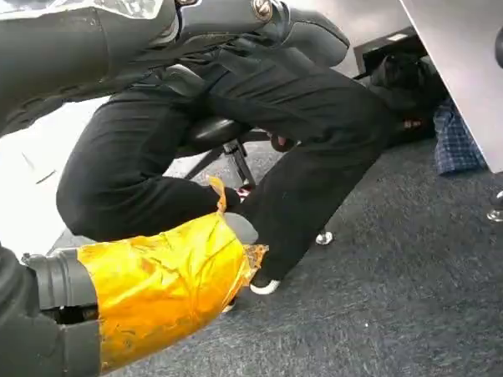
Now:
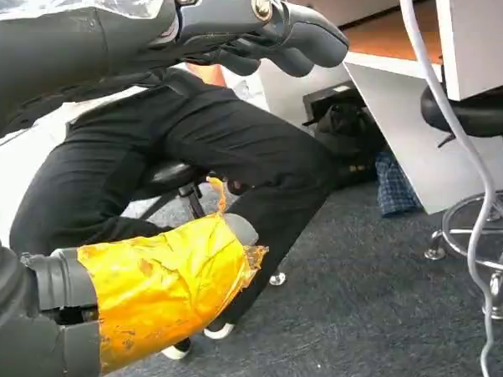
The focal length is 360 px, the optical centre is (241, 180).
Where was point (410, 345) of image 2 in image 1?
[467, 309]
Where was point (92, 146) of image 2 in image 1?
[133, 105]
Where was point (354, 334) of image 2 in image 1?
[405, 296]
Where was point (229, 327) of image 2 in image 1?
[274, 283]
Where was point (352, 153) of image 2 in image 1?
[408, 107]
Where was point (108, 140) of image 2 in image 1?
[152, 96]
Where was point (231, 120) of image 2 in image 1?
[274, 73]
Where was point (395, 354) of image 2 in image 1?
[450, 317]
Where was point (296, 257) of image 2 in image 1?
[343, 216]
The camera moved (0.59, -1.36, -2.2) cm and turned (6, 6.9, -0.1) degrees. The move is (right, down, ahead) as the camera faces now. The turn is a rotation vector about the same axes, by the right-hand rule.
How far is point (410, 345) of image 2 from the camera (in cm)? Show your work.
In image 1: (467, 309)
Lens distortion: small
With the camera's turn undone = (467, 309) rotated by (-6, -6.9, 0.1) degrees = (418, 344)
Parallax in x = 418 - 410 = 8 px, too small to triangulate
Estimated depth ~ 69.2 cm
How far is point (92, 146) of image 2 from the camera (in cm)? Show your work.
In image 1: (133, 105)
Lens distortion: small
With the camera's turn undone = (133, 105) rotated by (-6, -6.9, 0.1) degrees = (86, 141)
Parallax in x = 86 - 92 = -6 px, too small to triangulate
Estimated depth ~ 72.8 cm
